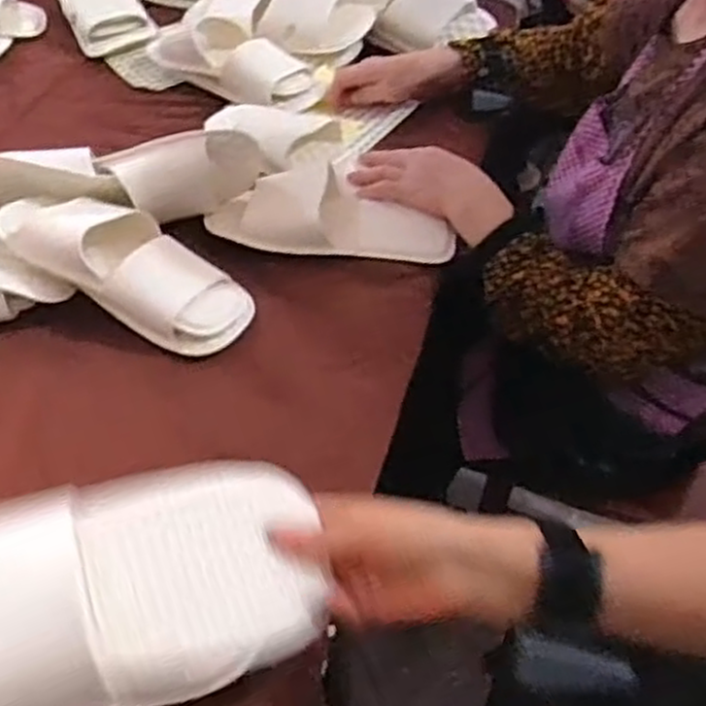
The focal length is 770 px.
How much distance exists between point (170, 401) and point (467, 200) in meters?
0.363

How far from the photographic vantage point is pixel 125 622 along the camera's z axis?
0.379 metres

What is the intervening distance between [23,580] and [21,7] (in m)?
1.080

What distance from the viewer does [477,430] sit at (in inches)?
38.94

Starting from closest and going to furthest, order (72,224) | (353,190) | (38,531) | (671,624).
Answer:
(38,531)
(671,624)
(72,224)
(353,190)

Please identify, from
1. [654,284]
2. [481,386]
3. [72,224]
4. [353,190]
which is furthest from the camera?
[481,386]

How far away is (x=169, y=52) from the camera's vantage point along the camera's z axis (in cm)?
104.5

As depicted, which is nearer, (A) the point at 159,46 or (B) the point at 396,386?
(B) the point at 396,386

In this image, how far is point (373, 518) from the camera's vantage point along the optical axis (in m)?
0.471

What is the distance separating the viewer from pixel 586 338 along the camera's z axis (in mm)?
735

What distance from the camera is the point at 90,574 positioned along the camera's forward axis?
0.386 m

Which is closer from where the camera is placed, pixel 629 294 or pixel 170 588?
pixel 170 588

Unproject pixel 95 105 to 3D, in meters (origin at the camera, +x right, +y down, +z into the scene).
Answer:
(-0.354, -0.341, 1.068)

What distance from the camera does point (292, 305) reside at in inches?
29.56

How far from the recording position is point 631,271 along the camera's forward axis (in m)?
0.689

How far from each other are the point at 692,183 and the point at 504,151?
448 mm

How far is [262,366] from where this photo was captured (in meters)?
0.708

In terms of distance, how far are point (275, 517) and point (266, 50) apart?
2.450ft

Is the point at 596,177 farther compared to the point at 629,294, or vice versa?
the point at 596,177

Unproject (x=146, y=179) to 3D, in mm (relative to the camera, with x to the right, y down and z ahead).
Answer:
(-205, -172, 767)

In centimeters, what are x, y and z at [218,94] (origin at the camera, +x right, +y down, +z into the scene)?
(-18.3, -35.0, 105.1)

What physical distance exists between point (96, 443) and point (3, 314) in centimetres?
17.3

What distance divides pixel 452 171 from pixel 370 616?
0.519 metres
